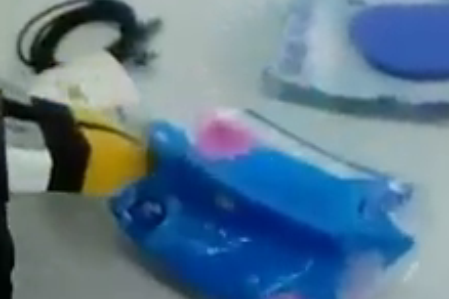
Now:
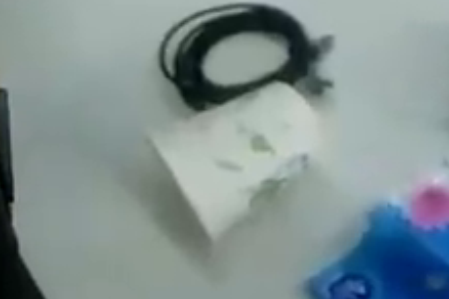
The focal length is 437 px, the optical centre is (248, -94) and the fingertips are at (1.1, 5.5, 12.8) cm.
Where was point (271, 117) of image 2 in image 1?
[86, 72]
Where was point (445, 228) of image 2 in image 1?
[234, 158]
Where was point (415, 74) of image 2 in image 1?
[230, 43]
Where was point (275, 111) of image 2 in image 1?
[90, 68]
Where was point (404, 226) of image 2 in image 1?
[190, 154]
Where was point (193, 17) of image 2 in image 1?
[45, 13]
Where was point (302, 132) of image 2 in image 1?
[117, 87]
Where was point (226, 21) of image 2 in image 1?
[73, 14]
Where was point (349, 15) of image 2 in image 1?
out of view
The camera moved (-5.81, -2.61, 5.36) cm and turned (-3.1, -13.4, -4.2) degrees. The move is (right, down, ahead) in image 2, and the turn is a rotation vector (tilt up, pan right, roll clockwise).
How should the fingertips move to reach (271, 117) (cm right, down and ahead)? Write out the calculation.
Match in image 1: (86, 72)
Lens distortion: large, but it has little effect on this depth
Without the rotation = (86, 72) rotated by (3.1, 13.4, 4.2) degrees = (187, 29)
Shift in y = 29 − 117 = -88 px
Pixels from centre = 29 − (-94) = 123 px
Depth = (focal length × move down − pixels from centre × move ahead) / shift = (437 × (-2.61) − 123 × 5.36) / (-88) = (-1140.57 − 659.28) / (-88) = -1799.85 / (-88) = 20.5 cm
Right of the camera ≈ 1.2 cm
Down from the camera ≈ 10.9 cm
From the fingertips = (right, down, depth) − fingertips = (1.2, 10.9, 20.5) − (1.1, 5.5, 12.8) = (0.1, 5.4, 7.7) cm
Between the fingers? no
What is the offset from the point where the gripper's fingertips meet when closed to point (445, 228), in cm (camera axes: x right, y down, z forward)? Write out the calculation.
Match in image 1: (234, 158)
Lens distortion: too large to triangulate
Depth ≈ 15.4 cm
Right of the camera ≈ 9.7 cm
Down from the camera ≈ 15.9 cm
From the fingertips = (right, down, depth) − fingertips = (9.7, 15.9, 15.4) − (1.1, 5.5, 12.8) = (8.6, 10.4, 2.6) cm
Between the fingers? no
